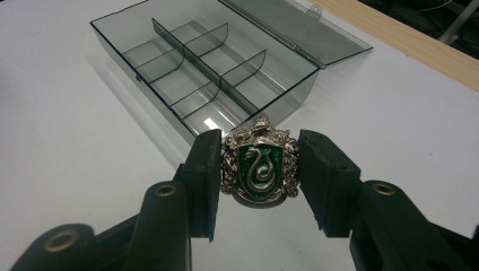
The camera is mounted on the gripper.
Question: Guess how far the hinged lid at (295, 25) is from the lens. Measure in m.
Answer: 0.308

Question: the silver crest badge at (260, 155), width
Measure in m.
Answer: 0.027

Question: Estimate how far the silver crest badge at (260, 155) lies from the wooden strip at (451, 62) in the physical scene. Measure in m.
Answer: 0.319

